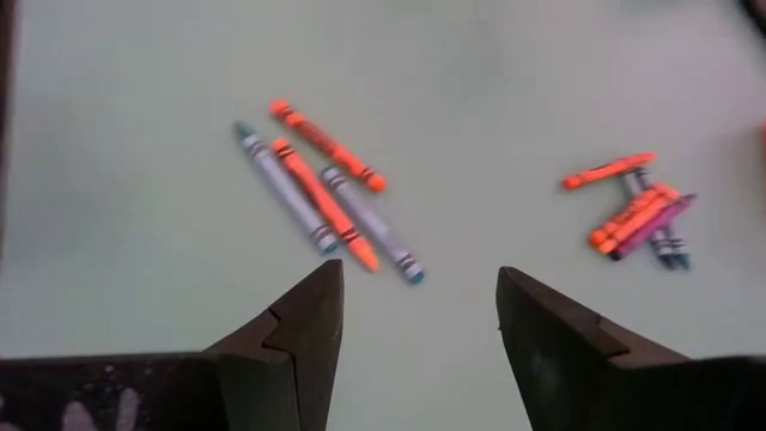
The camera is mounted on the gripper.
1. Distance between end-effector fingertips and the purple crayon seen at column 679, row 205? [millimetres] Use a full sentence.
Distance from the claw tips to the purple crayon seen at column 679, row 205 is estimated at 272 mm.
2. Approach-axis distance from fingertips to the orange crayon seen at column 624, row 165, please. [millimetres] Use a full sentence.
Looking down the gripper's axis, the fingertips are behind the orange crayon seen at column 624, row 165 by 191 mm.
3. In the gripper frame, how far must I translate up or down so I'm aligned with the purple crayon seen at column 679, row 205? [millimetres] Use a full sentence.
The gripper's vertical error to the purple crayon seen at column 679, row 205, expressed in its own frame, is 36 mm down.
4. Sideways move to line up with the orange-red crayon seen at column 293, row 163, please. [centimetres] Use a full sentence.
The lateral shift required before the jaws line up with the orange-red crayon seen at column 293, row 163 is 6.3 cm to the left.
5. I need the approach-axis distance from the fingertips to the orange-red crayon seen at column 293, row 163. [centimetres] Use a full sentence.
The axial distance from the jaws to the orange-red crayon seen at column 293, row 163 is 11.4 cm.
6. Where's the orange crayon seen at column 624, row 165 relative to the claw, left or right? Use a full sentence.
With respect to the fingers, the orange crayon seen at column 624, row 165 is located on the right.
